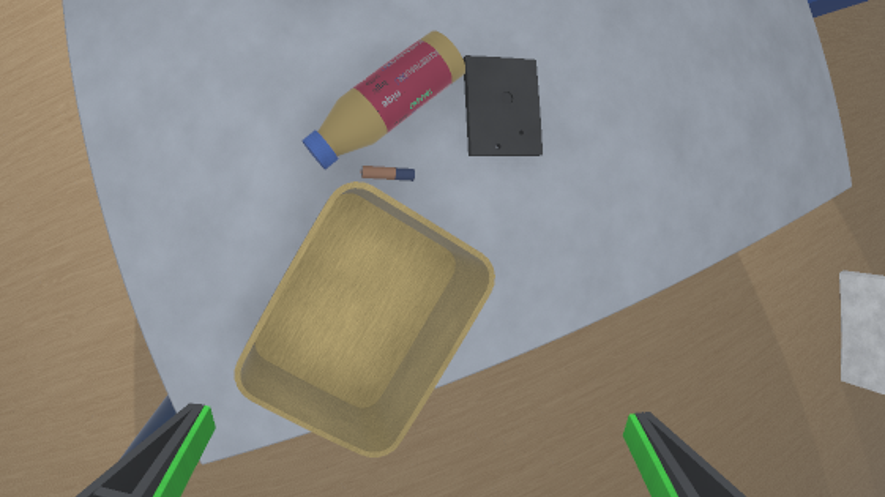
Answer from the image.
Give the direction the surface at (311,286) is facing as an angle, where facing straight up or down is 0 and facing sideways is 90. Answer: 0 degrees.
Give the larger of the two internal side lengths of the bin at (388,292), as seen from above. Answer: 6.3 inches.
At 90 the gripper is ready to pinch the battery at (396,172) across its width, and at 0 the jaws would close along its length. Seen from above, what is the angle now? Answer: 2 degrees.
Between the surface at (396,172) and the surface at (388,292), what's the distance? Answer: 4.0 inches.
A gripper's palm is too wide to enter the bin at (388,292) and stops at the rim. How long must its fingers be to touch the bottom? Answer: 3.4 inches.
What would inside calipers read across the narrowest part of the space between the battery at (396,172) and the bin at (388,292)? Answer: 0.4 inches.
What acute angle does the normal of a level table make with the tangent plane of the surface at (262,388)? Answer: 0 degrees.
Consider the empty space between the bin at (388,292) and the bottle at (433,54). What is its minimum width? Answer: 0.7 inches.
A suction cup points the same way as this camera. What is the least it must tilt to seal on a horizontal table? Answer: 15 degrees.
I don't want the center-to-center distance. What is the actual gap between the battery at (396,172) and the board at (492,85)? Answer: 2.0 inches.
